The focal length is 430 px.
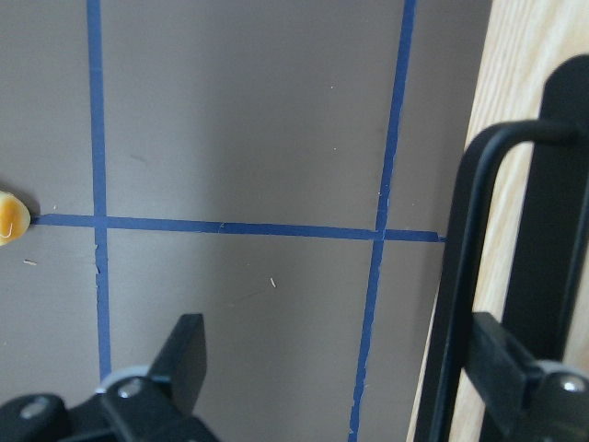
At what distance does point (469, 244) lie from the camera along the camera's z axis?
13.3 centimetres

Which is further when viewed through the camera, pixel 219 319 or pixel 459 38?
pixel 219 319

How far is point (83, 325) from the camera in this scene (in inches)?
14.91

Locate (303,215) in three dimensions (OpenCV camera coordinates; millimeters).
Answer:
(1, -4, 373)

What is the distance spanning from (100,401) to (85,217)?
29.7 centimetres

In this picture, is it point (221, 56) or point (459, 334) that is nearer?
point (459, 334)

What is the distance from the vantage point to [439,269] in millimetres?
399

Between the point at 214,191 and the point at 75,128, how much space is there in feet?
0.385

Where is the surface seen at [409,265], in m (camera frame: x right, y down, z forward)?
(0.098, 0.042, 0.395)

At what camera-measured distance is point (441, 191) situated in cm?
38.1

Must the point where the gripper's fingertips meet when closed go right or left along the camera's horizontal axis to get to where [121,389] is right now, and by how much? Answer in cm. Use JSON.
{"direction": "left", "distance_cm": 5.2}

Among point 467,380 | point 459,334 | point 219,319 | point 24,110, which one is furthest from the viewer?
point 219,319

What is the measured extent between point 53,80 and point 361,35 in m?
0.240

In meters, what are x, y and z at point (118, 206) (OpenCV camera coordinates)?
(-0.152, -0.011, 0.356)

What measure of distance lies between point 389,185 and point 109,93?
9.43 inches

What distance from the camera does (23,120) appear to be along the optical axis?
33.2cm

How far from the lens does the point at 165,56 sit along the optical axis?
1.086ft

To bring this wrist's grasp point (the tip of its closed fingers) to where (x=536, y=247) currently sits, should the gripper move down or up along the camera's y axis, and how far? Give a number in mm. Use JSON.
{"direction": "up", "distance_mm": 29}

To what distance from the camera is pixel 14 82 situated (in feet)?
1.065

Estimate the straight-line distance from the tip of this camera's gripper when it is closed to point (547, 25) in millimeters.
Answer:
158

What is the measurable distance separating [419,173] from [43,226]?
0.318 meters

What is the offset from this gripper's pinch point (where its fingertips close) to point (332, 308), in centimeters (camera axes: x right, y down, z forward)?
(1.7, 4.3, 23.9)

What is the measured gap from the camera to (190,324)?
0.433 feet

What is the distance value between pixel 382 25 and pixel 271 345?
0.963 ft

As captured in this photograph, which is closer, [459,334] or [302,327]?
[459,334]

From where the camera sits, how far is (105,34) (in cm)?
32.3

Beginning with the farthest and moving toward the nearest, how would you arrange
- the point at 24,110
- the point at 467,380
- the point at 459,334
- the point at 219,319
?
1. the point at 219,319
2. the point at 24,110
3. the point at 467,380
4. the point at 459,334
